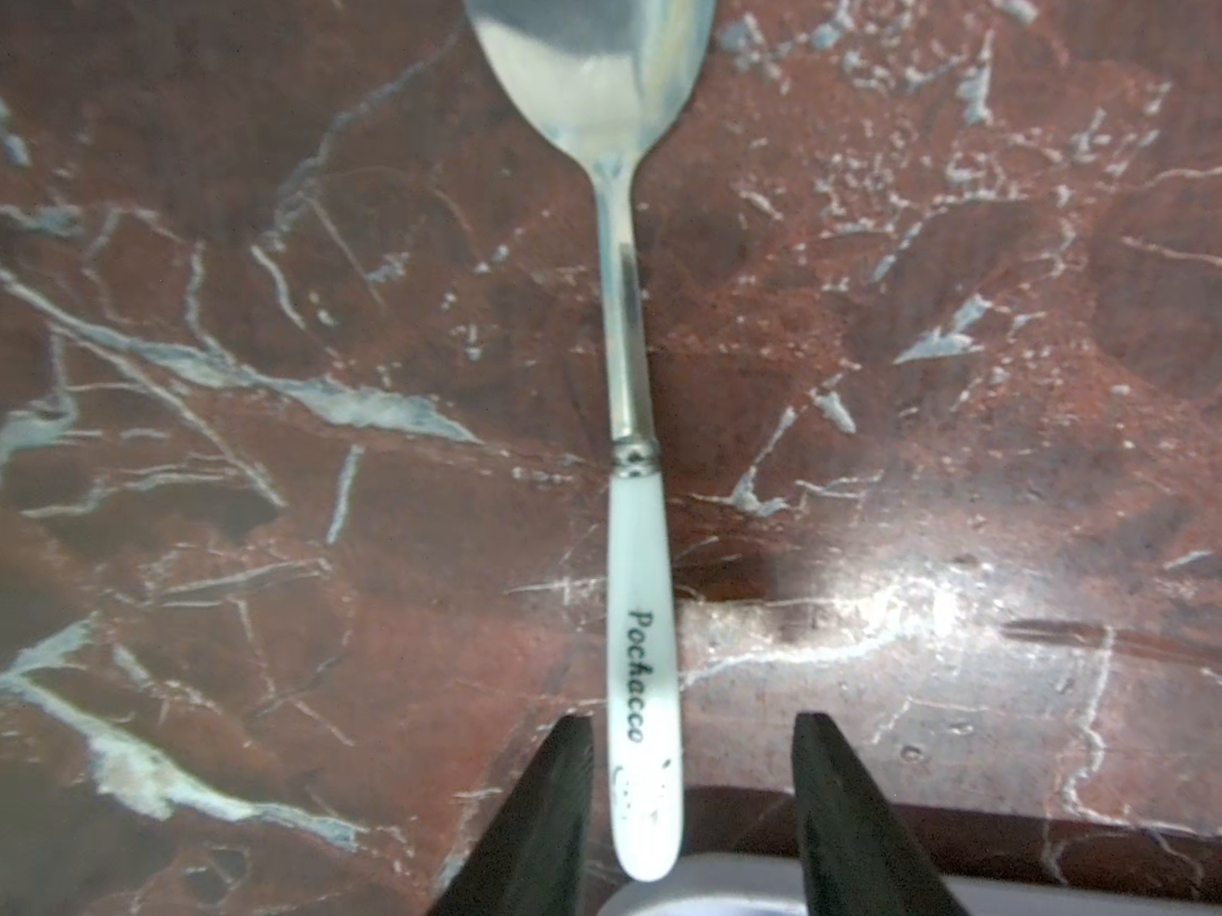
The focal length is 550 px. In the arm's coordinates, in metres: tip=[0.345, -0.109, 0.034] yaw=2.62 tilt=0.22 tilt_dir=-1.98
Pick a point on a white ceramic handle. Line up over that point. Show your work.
White ceramic handle: at (641, 573)
Going straight down, the gripper lands at: (694, 659)
Error right in the picture ~ -0.009 m
Error up in the picture ~ 0.025 m
Picture right, in the arm's axes = (cos(yaw), sin(yaw)) = (cos(2.62), sin(2.62)) = (-0.867, 0.498)
Picture up, in the arm's axes = (-sin(yaw), cos(yaw)) = (-0.498, -0.867)
Move = error right * picture right + error up * picture up = -0.009 * (-0.867, 0.498) + 0.025 * (-0.498, -0.867) = (-0.005, -0.026) m
Goal = tip + move = (0.345, -0.109) + (-0.005, -0.026) = (0.340, -0.135) m
Length of the move = sqrt((-0.005)**2 + (-0.026)**2) = 0.026 m
Lined up to begin with (within 0.02 m)? 0.026 >= 0.02, so no
